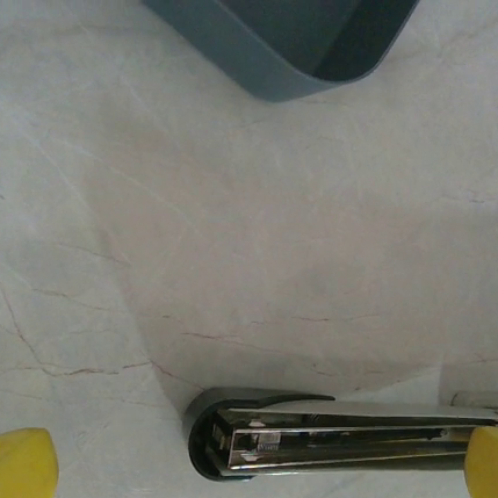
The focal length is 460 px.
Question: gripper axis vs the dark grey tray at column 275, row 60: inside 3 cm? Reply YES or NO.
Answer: NO

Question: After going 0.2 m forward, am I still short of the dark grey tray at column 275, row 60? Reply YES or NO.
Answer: NO

